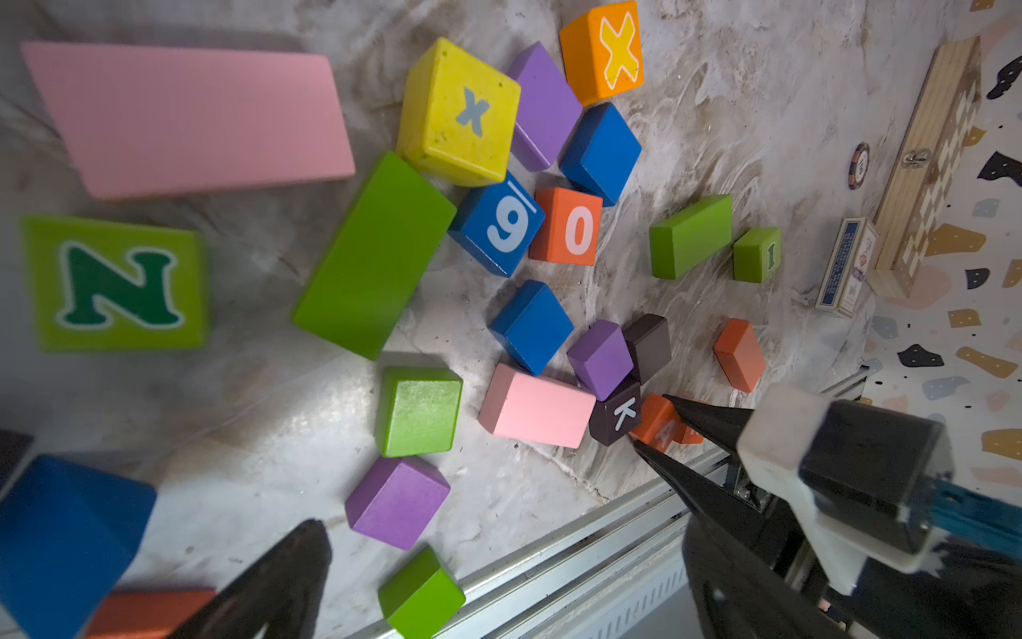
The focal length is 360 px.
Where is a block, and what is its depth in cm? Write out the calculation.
Location: (363, 283)
Edge pixels: (331, 341), (422, 177)
Apparent span = √((422 − 331)² + (341 − 177)²) = 188 px
Real span ≈ 5.9 cm
Depth = focal length × real span / apparent span = 360 × 5.9 / 188 = 11.3 cm
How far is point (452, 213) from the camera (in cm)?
12.9
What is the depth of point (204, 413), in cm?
11.7
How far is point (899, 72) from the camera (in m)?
0.358
